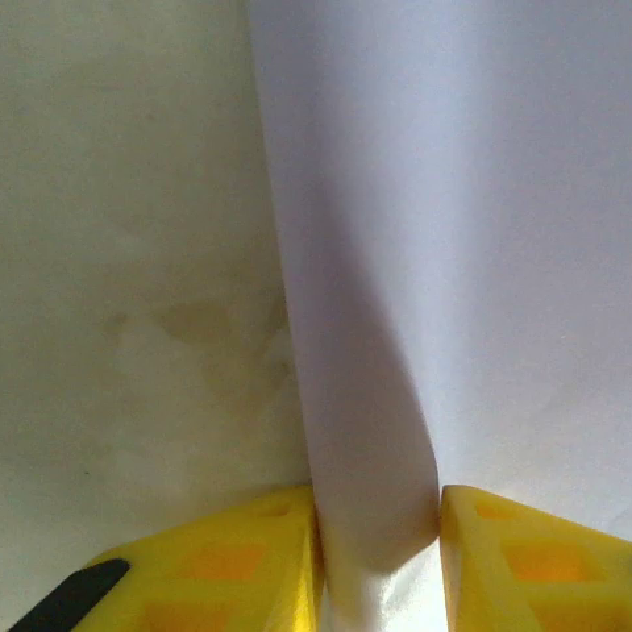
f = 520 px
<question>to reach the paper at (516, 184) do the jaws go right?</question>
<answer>yep</answer>
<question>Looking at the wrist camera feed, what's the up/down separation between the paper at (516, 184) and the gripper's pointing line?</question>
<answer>up: 5.5 centimetres</answer>
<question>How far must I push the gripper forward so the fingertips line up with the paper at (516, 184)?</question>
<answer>1.6 centimetres</answer>
